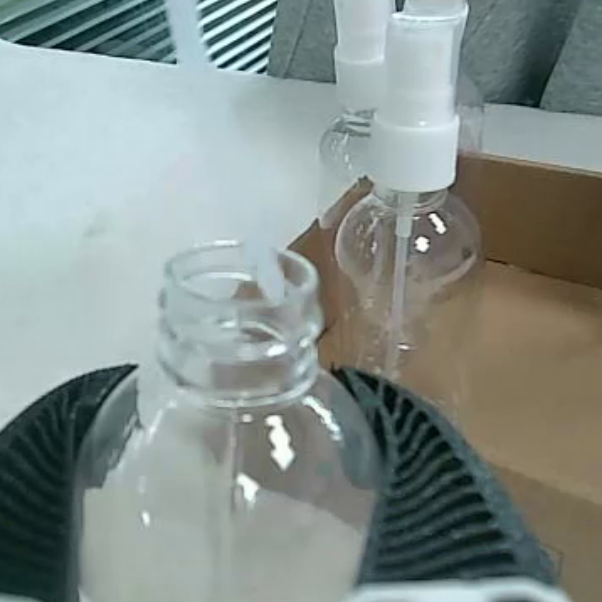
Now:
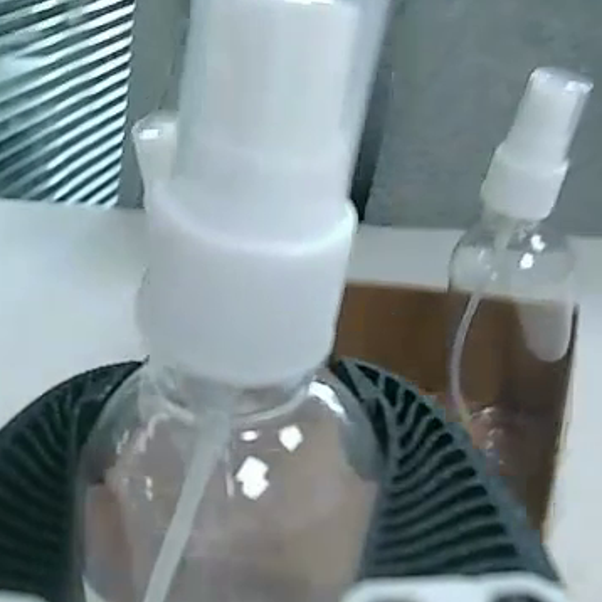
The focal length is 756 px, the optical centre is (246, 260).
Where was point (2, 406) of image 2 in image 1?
[153, 265]
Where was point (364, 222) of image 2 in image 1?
[538, 107]
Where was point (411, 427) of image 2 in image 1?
on the gripper
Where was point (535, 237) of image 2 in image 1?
out of view
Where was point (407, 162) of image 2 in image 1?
out of view
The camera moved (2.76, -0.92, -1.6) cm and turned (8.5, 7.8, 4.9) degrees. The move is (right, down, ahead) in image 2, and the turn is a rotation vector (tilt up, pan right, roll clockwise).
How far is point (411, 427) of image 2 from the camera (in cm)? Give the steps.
Same point in image 1: it moves with the camera, so can't triangulate
Depth by eye ~ 10.7 cm
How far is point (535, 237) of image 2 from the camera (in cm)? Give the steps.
Same point in image 1: out of view, so can't triangulate
Depth by eye ~ 24.7 cm
